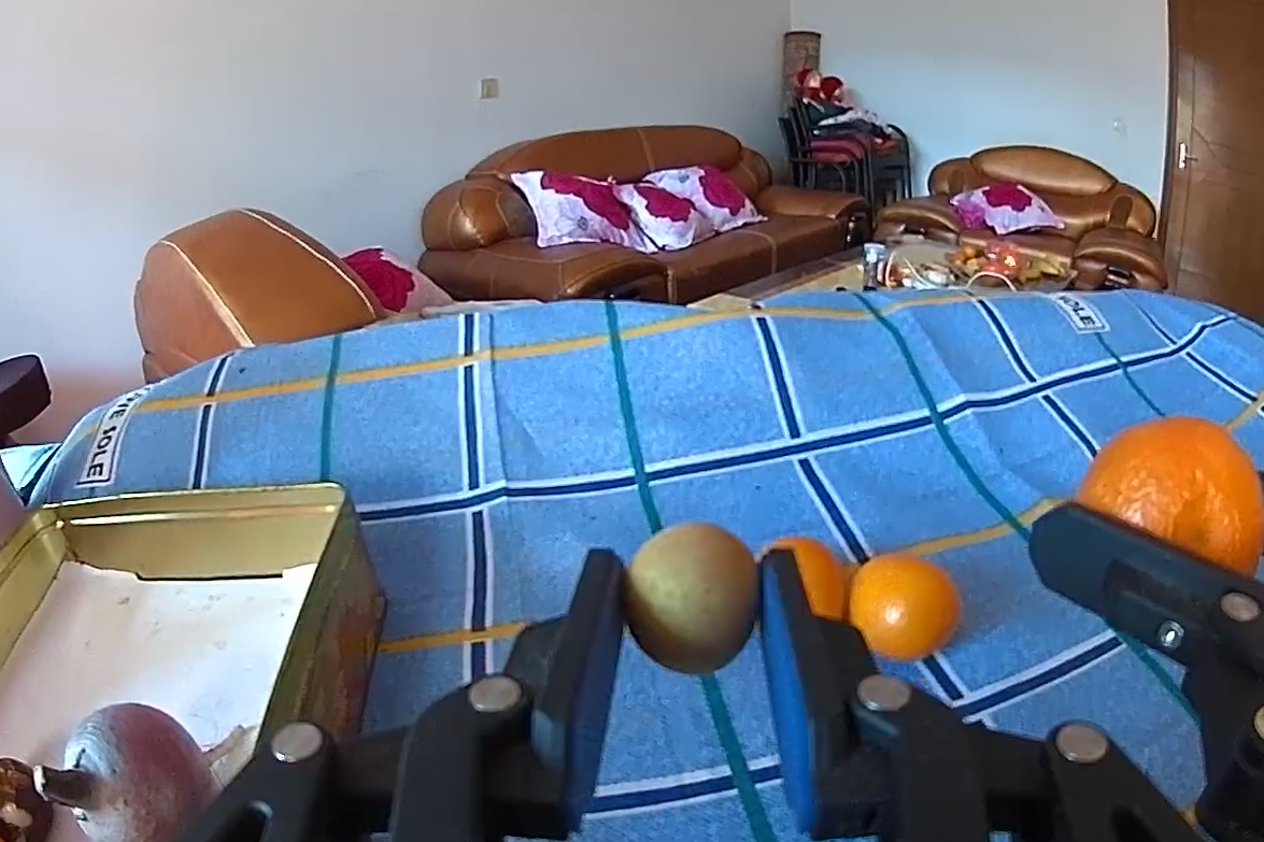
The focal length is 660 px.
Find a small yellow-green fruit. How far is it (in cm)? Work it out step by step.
Pixel: (694, 573)
Edge pixels: (691, 523), (691, 673)
Span in pixels = 673 − 523 = 150 px
Physical span ≈ 2.7 cm
Depth = focal length × physical span / span in pixels = 660 × 2.7 / 150 = 11.9 cm
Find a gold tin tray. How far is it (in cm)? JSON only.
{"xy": [203, 534], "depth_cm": 22.9}
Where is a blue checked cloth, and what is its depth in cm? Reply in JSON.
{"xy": [491, 447], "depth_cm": 30.5}
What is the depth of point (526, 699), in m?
0.078
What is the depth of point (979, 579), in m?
0.245
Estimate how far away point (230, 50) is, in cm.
164.1
